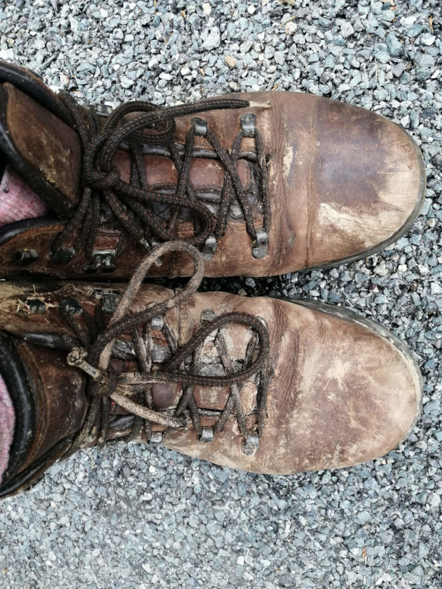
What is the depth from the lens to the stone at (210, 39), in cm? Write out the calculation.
Edges: (217, 27), (204, 50)
Physical size across the view ≈ 1.9 cm
Size in pixels = √((217 − 204)² + (50 − 27)²) = 26 px
Focal length ≈ 460 px
Distance from the camera = focal length × physical size ÷ size in pixels = 460 × 1.9 ÷ 26 = 33.6 cm
